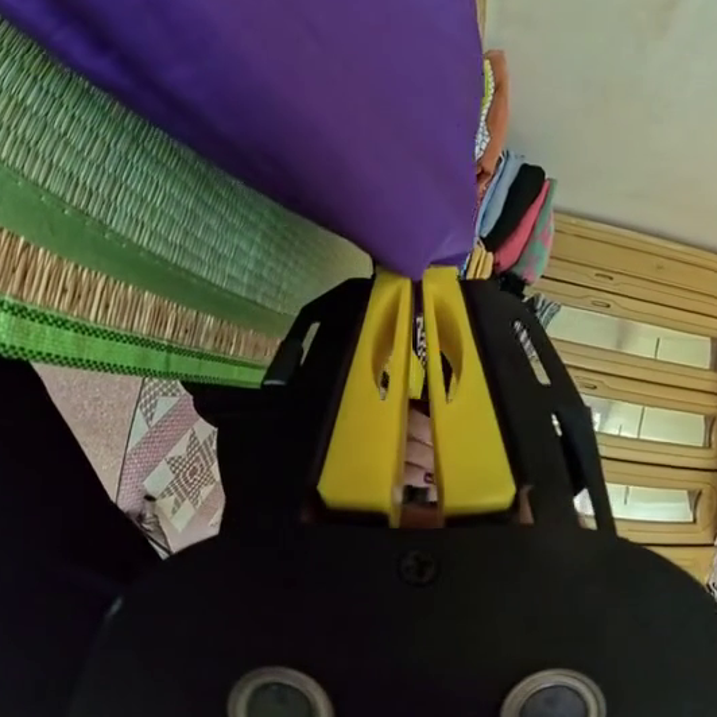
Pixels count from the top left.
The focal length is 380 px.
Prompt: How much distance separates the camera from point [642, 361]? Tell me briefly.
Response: About 1.57 meters.

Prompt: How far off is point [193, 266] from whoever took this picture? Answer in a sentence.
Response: The depth is 0.17 meters.

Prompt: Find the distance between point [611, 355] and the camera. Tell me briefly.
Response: About 1.61 meters.

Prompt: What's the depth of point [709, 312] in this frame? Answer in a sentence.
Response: It's 1.44 meters away.

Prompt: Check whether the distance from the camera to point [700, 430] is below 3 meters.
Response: yes

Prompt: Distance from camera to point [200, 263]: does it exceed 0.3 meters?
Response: no

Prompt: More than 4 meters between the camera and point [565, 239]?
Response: no

